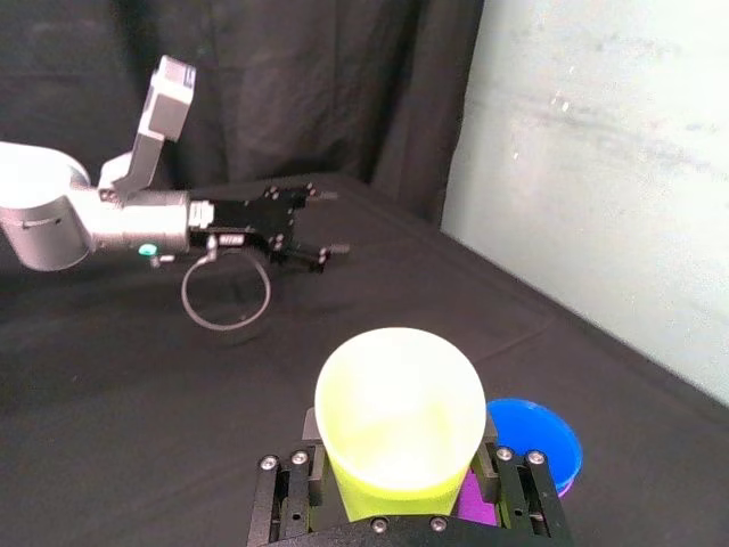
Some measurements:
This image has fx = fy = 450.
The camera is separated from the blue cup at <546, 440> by 29 centimetres.
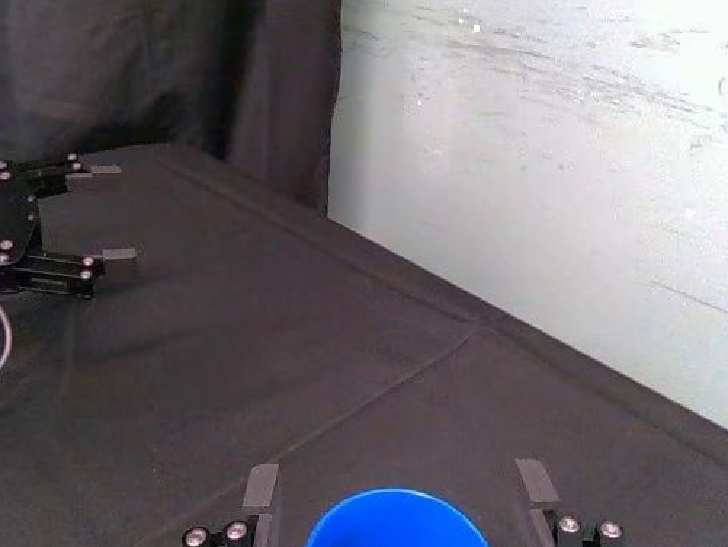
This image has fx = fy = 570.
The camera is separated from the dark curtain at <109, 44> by 71 centimetres.
